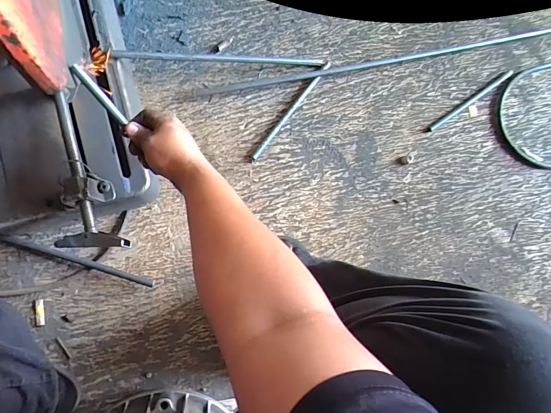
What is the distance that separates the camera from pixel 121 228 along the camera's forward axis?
0.60 m

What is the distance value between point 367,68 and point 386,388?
66.4 centimetres

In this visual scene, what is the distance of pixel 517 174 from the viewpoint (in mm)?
753

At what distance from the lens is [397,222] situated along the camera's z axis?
69.5 centimetres

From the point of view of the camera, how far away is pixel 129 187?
0.55 m

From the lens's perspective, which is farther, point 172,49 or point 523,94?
point 523,94

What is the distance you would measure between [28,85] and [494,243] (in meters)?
0.90

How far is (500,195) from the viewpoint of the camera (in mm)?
741

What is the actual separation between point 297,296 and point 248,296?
0.128ft

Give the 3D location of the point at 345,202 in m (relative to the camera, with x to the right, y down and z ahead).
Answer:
(0.136, -0.007, 0.682)

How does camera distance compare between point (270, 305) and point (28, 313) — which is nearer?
point (270, 305)

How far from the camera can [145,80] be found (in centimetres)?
64.2

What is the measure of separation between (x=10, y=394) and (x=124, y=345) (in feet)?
0.57

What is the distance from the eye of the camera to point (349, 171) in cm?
69.1

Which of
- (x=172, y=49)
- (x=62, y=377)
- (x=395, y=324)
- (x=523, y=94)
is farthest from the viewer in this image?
(x=523, y=94)

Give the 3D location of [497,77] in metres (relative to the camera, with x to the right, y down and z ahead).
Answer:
(0.487, -0.284, 0.765)

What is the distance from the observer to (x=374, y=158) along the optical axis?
701 mm

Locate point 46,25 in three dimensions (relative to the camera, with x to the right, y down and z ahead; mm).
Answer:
(-201, -159, 306)

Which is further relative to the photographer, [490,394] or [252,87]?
[252,87]

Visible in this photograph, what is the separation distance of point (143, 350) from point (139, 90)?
0.46 meters

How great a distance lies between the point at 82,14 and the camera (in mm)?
575

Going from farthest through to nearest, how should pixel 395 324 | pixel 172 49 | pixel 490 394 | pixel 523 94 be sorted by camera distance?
pixel 523 94, pixel 172 49, pixel 395 324, pixel 490 394

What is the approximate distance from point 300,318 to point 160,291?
41.6 centimetres
